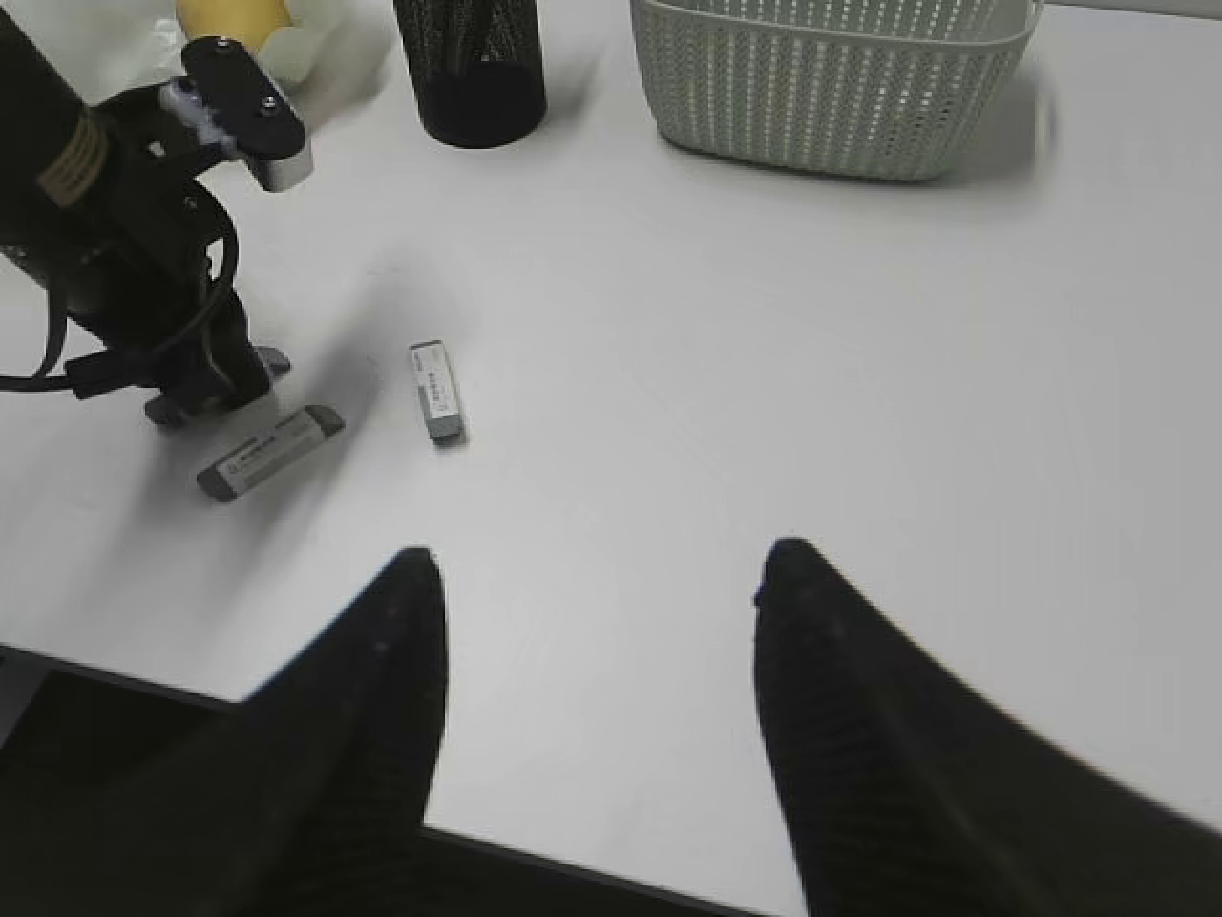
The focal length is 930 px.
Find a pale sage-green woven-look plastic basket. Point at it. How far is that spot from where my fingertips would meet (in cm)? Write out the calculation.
Where the fingertips would meet: pixel (606, 620), depth ≈ 12.1 cm
Pale sage-green woven-look plastic basket: pixel (842, 86), depth ≈ 43.8 cm
Ahead = object depth − fingertip depth = 43.8 − 12.1 = 31.7 cm
Right of the fingertips ≈ 10.7 cm
Down from the fingertips ≈ -18.2 cm
Distance = √(ahead² + right² + down²) = √(31.7² + 10.7² + (-18.2)²) = 38.1 cm
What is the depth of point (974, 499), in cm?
36.8
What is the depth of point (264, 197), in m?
0.498
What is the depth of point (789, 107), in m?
0.457
